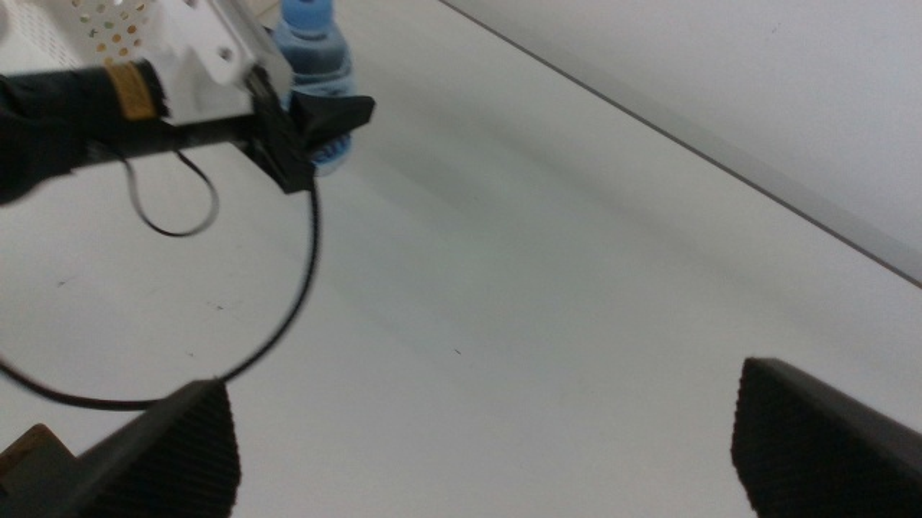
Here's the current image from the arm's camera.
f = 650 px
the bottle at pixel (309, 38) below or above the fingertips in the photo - Above.
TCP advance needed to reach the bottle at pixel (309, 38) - 327 millimetres.
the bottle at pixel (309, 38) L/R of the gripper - Left.
